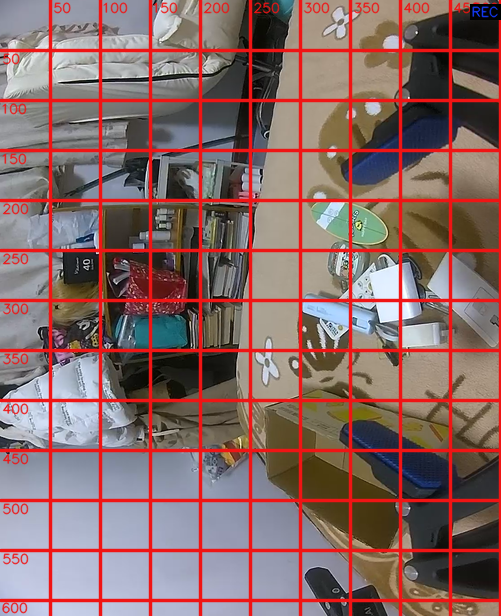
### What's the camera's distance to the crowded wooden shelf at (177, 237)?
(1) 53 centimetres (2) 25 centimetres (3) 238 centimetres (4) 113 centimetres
4

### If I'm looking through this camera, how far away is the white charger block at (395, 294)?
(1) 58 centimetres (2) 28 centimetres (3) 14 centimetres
2

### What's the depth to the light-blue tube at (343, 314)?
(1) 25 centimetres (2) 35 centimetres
2

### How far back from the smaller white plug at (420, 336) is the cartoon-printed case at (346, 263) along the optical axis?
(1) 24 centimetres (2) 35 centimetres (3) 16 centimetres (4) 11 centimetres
4

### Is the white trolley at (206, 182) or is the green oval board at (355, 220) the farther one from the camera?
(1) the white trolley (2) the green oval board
1

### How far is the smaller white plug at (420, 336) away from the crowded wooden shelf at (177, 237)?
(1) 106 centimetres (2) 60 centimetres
1

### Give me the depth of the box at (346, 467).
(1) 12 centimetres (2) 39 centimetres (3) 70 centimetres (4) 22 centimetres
2

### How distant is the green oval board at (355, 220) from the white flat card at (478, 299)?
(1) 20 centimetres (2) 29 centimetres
1

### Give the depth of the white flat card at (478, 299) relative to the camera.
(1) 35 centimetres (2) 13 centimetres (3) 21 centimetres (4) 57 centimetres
3

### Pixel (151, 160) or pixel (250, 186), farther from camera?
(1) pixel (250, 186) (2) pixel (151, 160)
1

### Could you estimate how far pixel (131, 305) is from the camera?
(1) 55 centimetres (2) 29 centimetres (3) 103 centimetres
3

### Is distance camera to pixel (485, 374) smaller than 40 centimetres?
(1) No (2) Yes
2

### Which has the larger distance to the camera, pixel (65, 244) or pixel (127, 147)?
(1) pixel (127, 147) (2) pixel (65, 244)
1

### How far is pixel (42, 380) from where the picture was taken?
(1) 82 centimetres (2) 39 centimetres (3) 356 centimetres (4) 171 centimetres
1

